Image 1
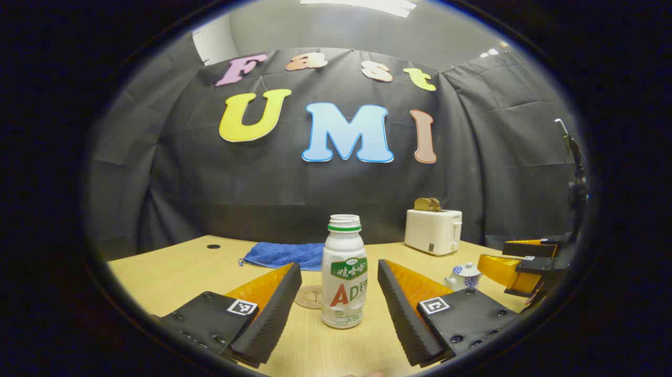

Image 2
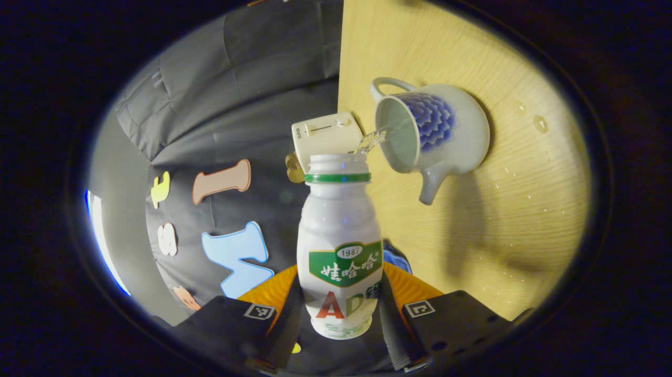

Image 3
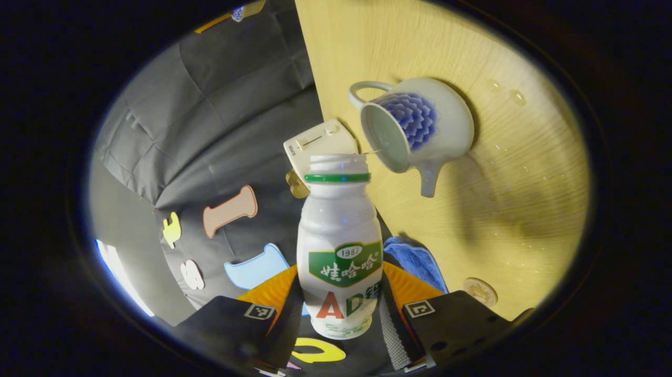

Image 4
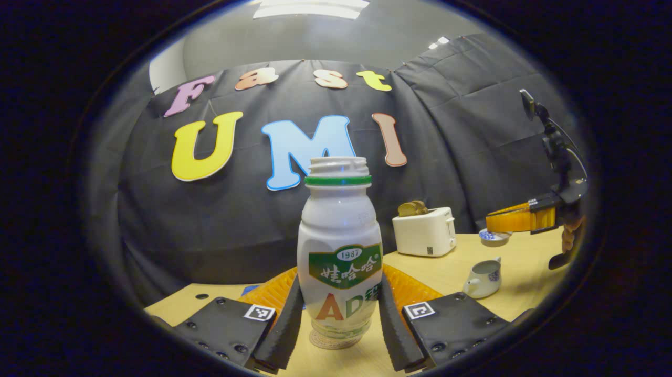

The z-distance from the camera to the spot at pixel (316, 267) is 9 centimetres.
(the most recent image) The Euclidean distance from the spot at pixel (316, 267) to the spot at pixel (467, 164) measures 90 centimetres.
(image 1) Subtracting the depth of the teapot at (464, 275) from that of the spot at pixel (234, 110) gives 46 centimetres.
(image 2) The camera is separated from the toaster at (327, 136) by 34 centimetres.
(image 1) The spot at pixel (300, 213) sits 65 centimetres from the camera.
